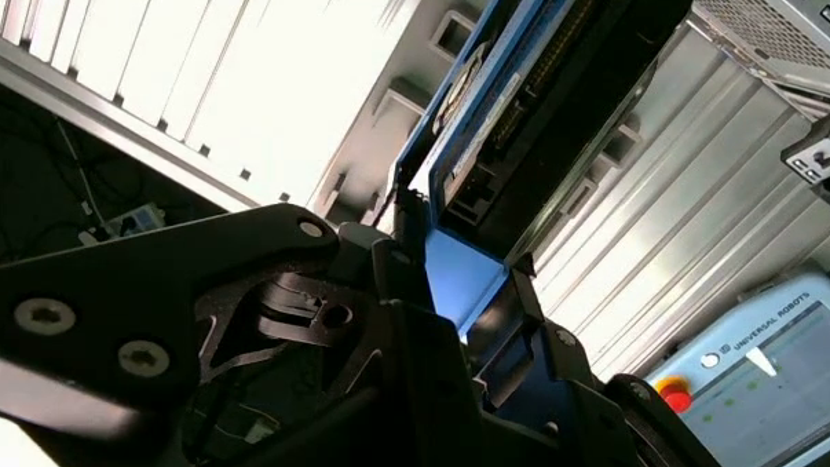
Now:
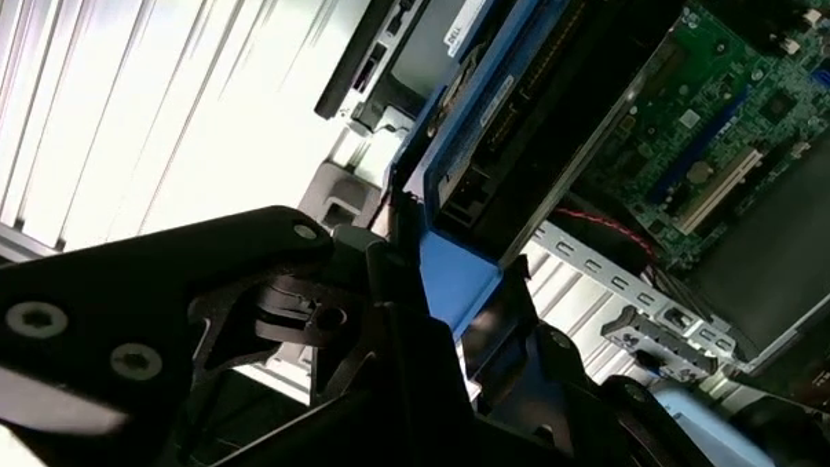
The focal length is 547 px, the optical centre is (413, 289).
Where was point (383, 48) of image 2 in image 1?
out of view
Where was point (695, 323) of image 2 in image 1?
out of view
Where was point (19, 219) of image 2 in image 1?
[73, 68]
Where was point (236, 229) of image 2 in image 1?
on the gripper
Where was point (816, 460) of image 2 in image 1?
out of view
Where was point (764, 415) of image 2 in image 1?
out of view
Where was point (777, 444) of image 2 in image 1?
out of view
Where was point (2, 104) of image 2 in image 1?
out of view
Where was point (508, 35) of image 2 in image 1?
moved
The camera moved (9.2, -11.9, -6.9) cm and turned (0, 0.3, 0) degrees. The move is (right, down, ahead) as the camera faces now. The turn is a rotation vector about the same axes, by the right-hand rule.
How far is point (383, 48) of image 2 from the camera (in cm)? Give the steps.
Match in image 1: out of view, so can't triangulate
Estimated depth ≈ 27.9 cm
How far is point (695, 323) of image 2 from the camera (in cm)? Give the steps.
Match in image 1: out of view, so can't triangulate
Estimated depth ≈ 35.0 cm
